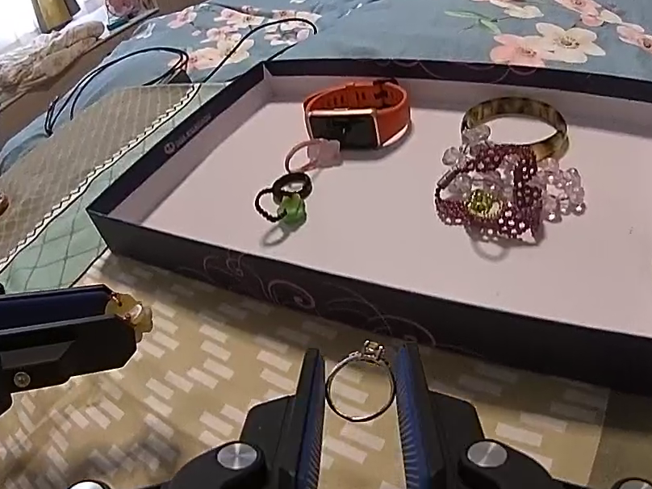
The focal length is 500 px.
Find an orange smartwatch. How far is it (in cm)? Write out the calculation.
Pixel: (365, 114)
Endpoints: (305, 119), (409, 111)
Span in the image = √((409 − 305)² + (119 − 111)²) = 104 px
Real span ≈ 6.2 cm
Depth = focal length × real span ÷ span in the image = 500 × 6.2 ÷ 104 = 29.8 cm
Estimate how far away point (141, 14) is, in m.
2.188
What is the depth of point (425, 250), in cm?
22.1
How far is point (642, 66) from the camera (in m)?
0.460
